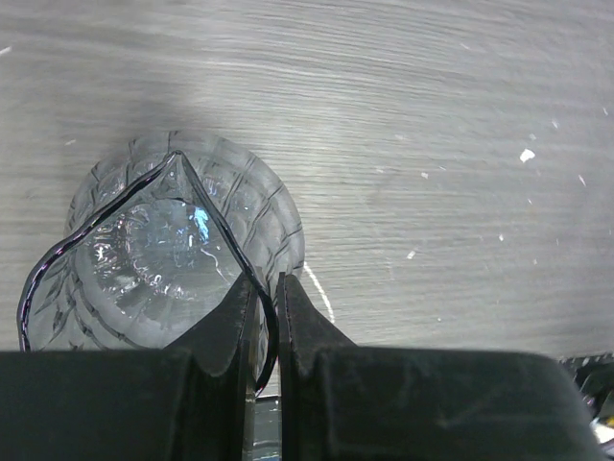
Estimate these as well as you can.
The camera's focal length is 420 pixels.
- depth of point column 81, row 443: 2.8 cm
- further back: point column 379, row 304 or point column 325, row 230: point column 379, row 304
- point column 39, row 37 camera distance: 17.2 cm
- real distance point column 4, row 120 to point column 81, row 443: 20.4 cm
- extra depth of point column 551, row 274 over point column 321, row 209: 10.7 cm
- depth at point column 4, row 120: 17.8 cm
